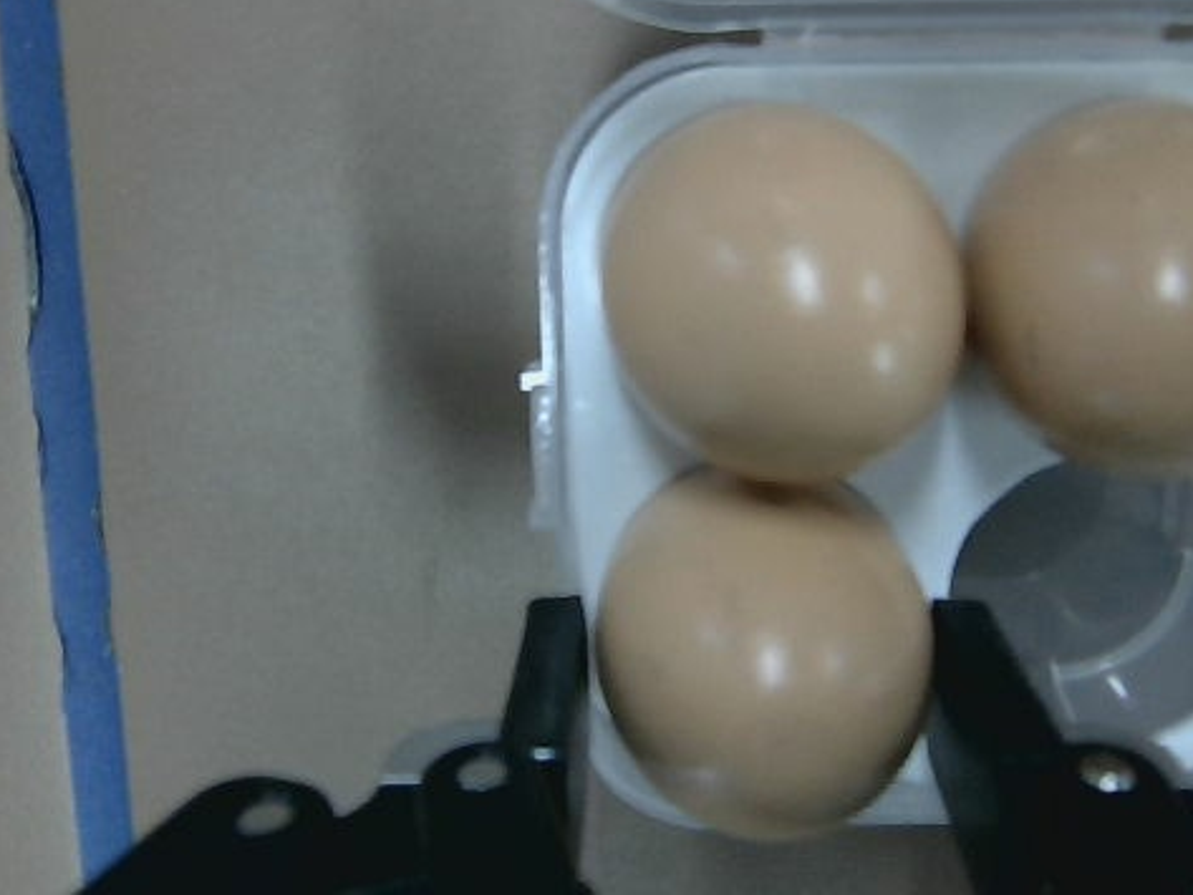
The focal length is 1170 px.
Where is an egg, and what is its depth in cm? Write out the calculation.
Pixel: (765, 649)
Edge pixels: (597, 635), (929, 683)
Span in the image = sqrt((929 - 597)^2 + (683 - 635)^2) = 335 px
Actual span ≈ 3.9 cm
Depth = focal length * actual span / span in the image = 1170 * 3.9 / 335 = 13.6 cm
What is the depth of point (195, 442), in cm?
19.1
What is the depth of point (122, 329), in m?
0.19
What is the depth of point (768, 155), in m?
0.12
